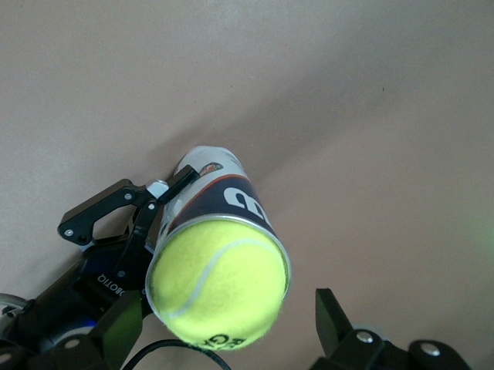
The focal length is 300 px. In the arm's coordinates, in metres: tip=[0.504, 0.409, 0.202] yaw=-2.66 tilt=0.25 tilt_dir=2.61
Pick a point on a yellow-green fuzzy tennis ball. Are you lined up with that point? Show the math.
Yellow-green fuzzy tennis ball: at (218, 287)
Spot straight below the gripper: (229, 294)
Gap right in the image ≈ -0.005 m
Gap up in the image ≈ 0.021 m
Image right, in the arm's axes = (cos(yaw), sin(yaw)) = (cos(-2.66), sin(-2.66)) = (-0.886, -0.463)
Image up, in the arm's axes = (-sin(yaw), cos(yaw)) = (0.463, -0.886)
Move = gap right * image right + gap up * image up = -0.005 * (-0.886, -0.463) + 0.021 * (0.463, -0.886) = (0.014, -0.016) m
Target = tip + move = (0.504, 0.409) + (0.014, -0.016) = (0.518, 0.393) m
Length of the move = sqrt(0.014^2 + (-0.016)^2) = 0.021 m
Lined up (within 0.02 m)? 0.021 >= 0.02, so no
